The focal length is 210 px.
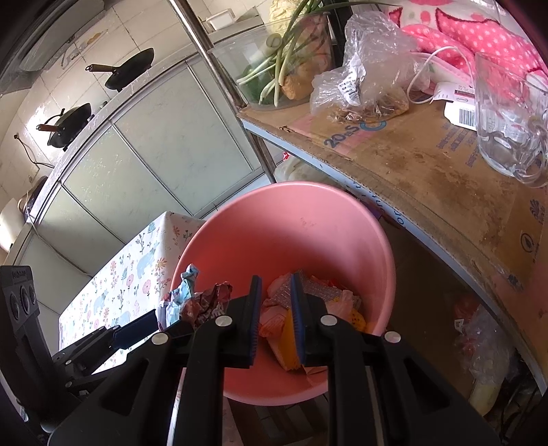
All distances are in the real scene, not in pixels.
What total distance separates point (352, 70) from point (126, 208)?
105.1cm

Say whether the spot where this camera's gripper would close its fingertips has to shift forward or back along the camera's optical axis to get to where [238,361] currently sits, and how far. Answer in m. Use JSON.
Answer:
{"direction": "back", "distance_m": 0.064}

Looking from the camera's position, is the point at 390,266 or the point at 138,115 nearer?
the point at 390,266

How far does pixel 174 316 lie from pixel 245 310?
3.23 inches

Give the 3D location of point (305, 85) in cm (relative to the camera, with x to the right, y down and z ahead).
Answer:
(4.8, -22.7, 28.4)

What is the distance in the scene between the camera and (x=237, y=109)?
42.4 cm

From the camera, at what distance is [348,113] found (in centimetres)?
20.4

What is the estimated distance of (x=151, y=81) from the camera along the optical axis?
583mm

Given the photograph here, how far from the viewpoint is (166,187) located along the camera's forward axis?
0.894 m

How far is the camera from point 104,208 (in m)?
0.769

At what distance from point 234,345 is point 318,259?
276mm

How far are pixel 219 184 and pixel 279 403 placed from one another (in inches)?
40.06

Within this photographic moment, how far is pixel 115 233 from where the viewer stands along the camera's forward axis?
34.21 inches

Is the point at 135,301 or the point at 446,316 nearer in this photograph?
the point at 135,301

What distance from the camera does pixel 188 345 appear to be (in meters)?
0.069

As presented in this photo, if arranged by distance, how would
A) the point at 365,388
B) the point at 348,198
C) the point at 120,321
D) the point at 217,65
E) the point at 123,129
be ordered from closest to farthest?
the point at 365,388 < the point at 348,198 < the point at 120,321 < the point at 217,65 < the point at 123,129

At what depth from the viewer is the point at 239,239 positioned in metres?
0.277

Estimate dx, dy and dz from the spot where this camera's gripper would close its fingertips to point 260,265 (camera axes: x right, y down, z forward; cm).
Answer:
(-2.3, 2.3, 19.1)

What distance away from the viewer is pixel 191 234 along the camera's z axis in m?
0.330

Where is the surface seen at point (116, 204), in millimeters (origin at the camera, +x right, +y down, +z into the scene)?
(-757, -104, 798)

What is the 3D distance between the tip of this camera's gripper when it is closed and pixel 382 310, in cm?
7.5

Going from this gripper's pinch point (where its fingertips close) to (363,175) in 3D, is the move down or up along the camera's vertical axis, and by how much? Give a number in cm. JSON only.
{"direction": "up", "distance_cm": 8.2}

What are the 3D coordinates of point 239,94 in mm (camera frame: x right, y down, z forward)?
(-80, -295, 403)

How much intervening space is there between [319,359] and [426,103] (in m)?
0.295

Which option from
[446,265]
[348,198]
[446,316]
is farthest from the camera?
[446,316]

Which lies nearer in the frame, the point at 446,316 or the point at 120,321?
the point at 120,321

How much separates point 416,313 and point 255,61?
0.544 m
